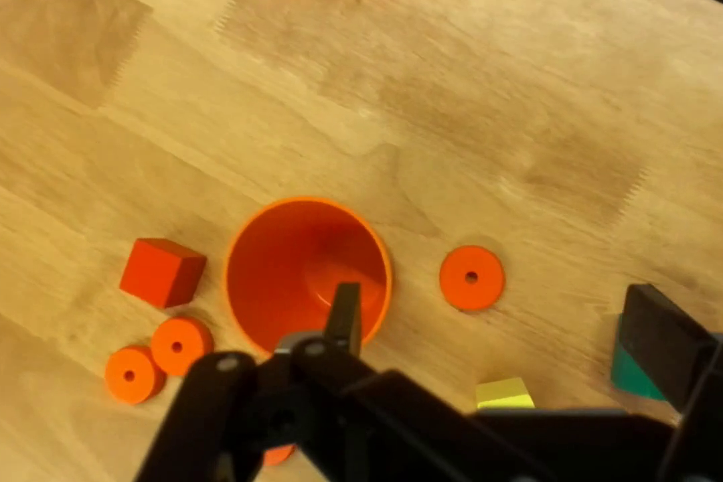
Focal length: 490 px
- If I'm looking through this camera, how far away is the holed orange-red disc at (x=472, y=272), in centimetres? Tell me briefly.
- It's about 28.2 cm away.
- The holed orange-red disc at (x=472, y=272) width, in centimetres? Tell me briefly.
- Probably around 3.7 cm.
